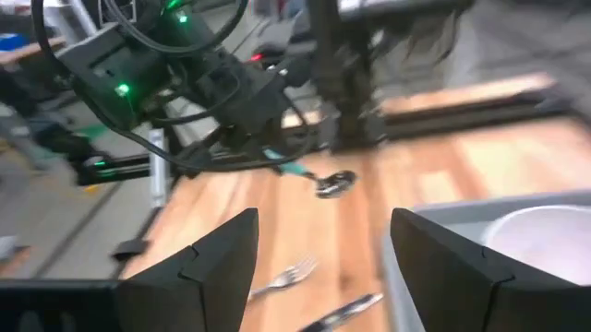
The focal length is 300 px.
From the lens, the point at 171,82 is about twenty-eight centimetres away.
The distance from the camera to the point at 119,189 is sixty-seven centimetres.
Looking through the camera, the point at 51,136 is about sixty centimetres away.
For the point at 505,65 versus the point at 253,73, the deeper object is the point at 505,65.
